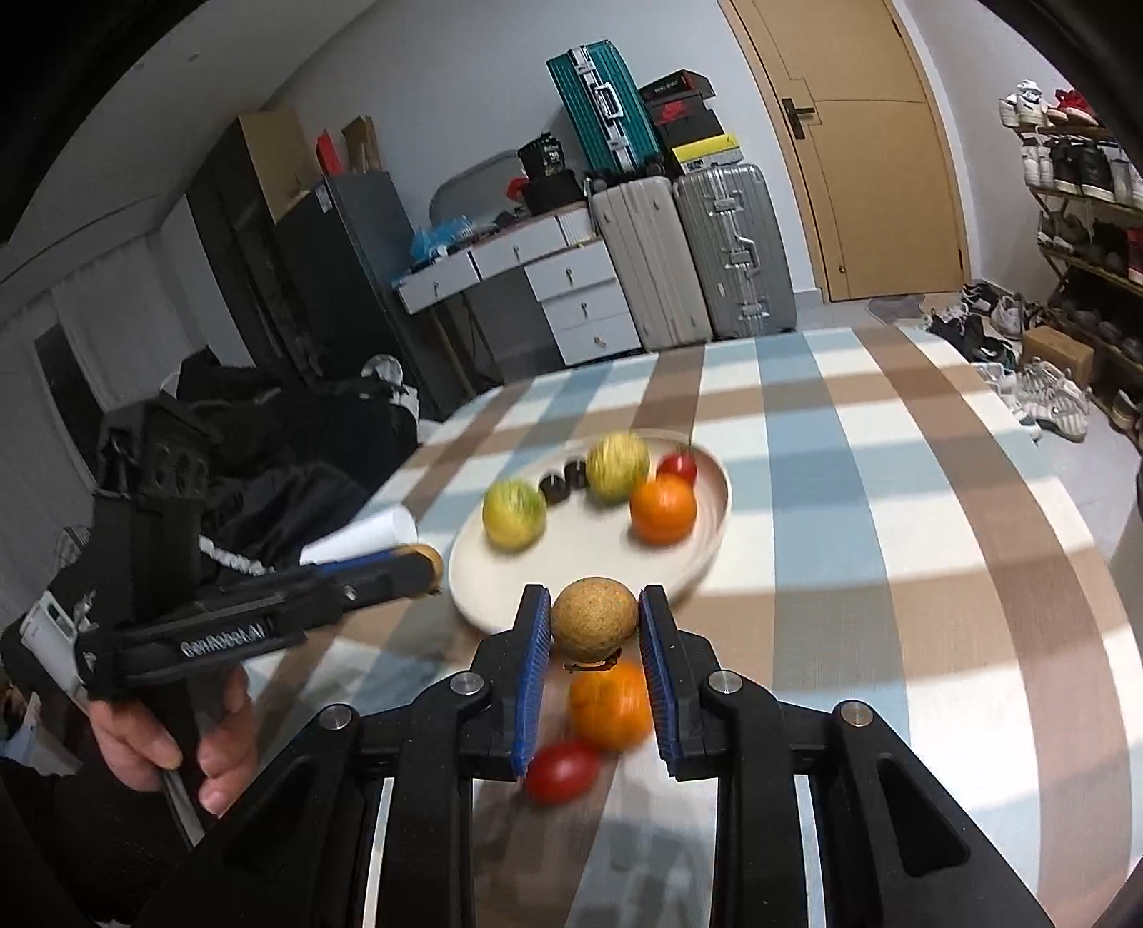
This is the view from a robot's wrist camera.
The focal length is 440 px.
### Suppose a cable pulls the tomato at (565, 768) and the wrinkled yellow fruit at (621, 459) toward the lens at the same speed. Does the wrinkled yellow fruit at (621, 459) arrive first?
no

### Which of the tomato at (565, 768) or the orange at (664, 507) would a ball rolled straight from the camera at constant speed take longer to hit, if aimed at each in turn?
the orange

